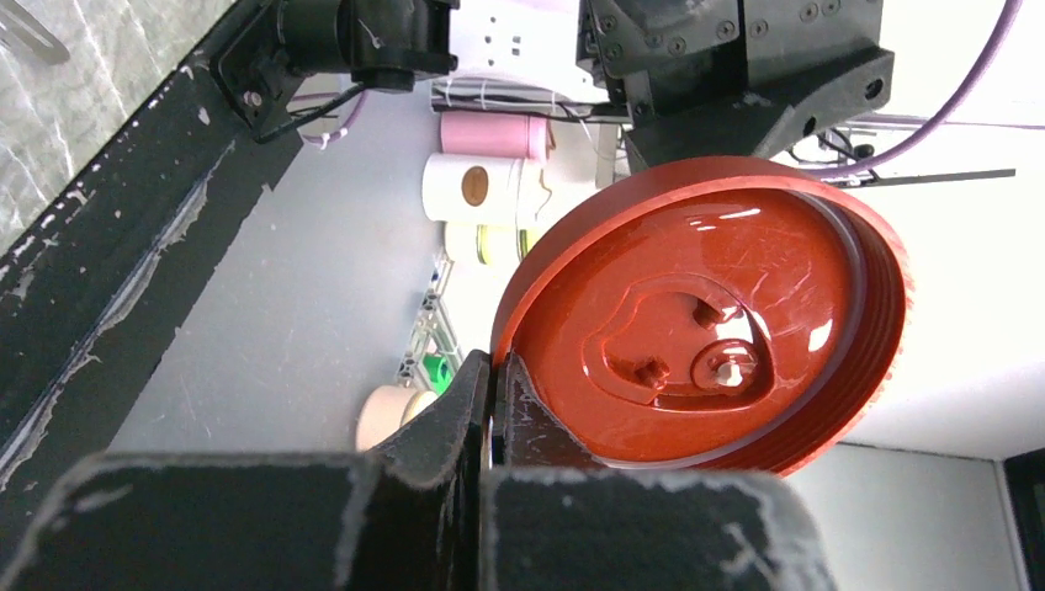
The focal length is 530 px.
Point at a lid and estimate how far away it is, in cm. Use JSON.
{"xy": [701, 310], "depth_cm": 15.1}
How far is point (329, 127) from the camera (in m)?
0.55
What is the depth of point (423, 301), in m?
0.85
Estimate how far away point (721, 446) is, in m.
0.18
